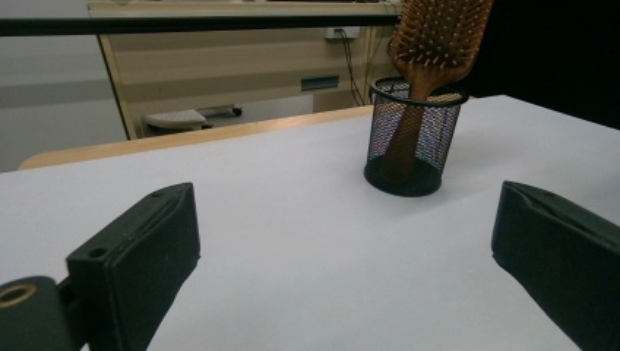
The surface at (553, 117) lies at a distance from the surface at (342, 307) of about 21.1 inches.
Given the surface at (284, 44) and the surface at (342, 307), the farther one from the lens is the surface at (284, 44).
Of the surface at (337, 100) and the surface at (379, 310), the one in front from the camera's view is the surface at (379, 310).
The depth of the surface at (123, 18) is 35.1 inches.
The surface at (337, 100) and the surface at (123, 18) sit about 45.3 inches from each other.
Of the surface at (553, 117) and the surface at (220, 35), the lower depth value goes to the surface at (553, 117).
